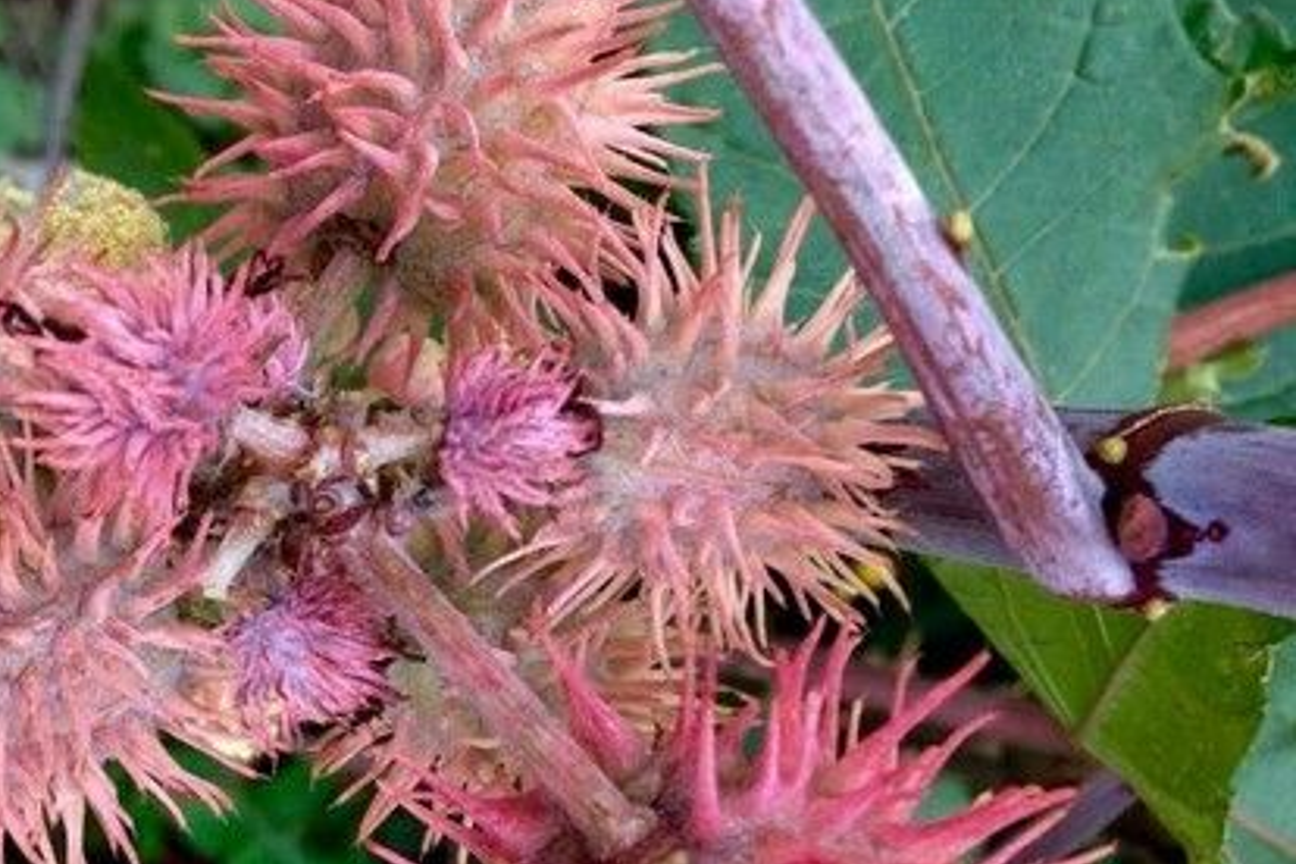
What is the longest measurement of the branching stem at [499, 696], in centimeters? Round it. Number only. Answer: 2
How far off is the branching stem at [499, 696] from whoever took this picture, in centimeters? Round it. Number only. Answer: 15
